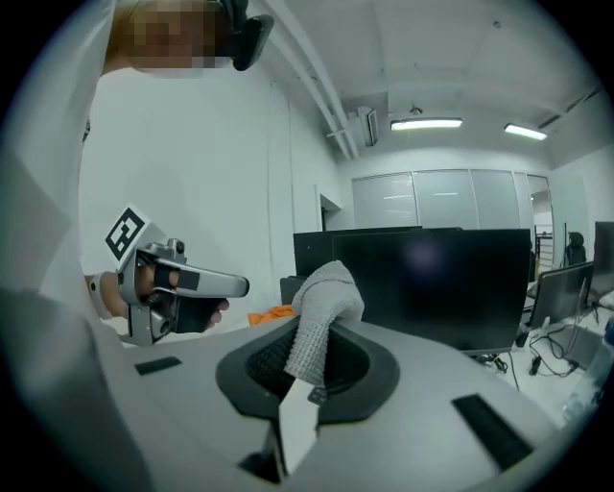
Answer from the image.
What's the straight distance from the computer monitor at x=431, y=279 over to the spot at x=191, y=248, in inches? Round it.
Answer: 34
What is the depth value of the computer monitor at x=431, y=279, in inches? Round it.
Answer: 11
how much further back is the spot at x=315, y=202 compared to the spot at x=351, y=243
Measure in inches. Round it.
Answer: 52
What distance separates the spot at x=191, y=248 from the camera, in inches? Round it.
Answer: 21
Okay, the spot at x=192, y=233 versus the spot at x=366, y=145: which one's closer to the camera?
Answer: spot at x=192, y=233
